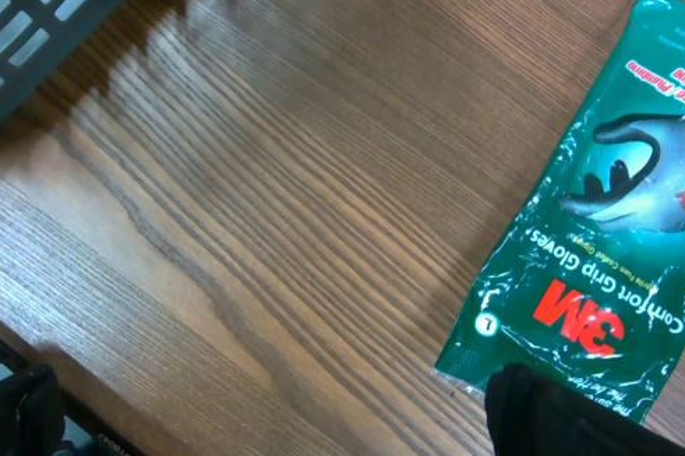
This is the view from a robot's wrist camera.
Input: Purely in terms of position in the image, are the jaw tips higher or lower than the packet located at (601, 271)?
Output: lower
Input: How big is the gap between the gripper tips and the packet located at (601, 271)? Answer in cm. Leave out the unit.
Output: 28.0
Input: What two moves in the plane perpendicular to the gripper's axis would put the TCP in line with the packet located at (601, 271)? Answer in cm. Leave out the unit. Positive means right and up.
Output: 20.5, -7.8
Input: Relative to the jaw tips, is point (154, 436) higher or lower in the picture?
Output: lower
